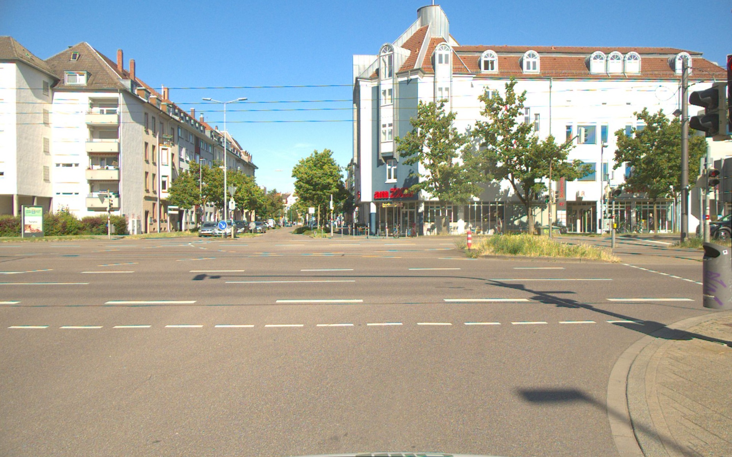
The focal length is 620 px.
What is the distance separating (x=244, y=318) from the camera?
30.0ft

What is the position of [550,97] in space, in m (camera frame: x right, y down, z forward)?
(16.52, -11.24, 56.85)

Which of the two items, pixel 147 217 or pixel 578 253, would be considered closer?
pixel 578 253

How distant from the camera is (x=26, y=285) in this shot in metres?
13.7

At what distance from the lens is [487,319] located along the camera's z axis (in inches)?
353

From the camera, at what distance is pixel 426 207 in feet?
203

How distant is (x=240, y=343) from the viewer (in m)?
7.43

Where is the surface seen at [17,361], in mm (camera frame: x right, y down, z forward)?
(-3750, 1385, 6510)

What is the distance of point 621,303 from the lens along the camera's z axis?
10526 millimetres

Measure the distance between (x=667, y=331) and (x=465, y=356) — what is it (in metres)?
3.10

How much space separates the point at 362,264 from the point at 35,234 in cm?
3429

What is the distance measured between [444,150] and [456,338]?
3925 centimetres

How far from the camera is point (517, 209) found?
56.8 metres

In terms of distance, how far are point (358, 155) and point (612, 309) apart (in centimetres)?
5021

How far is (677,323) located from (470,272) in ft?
25.3

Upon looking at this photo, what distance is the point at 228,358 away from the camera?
663 cm

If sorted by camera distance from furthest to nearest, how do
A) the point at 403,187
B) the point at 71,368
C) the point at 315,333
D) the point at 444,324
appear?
the point at 403,187
the point at 444,324
the point at 315,333
the point at 71,368

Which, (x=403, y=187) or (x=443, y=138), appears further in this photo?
(x=403, y=187)

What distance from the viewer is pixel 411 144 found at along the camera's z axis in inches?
1831

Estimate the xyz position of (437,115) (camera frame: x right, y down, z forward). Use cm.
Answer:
(489, -780, 4630)

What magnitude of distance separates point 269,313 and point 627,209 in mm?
54611

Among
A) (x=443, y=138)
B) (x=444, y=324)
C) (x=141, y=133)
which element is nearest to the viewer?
(x=444, y=324)

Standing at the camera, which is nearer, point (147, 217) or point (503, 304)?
point (503, 304)
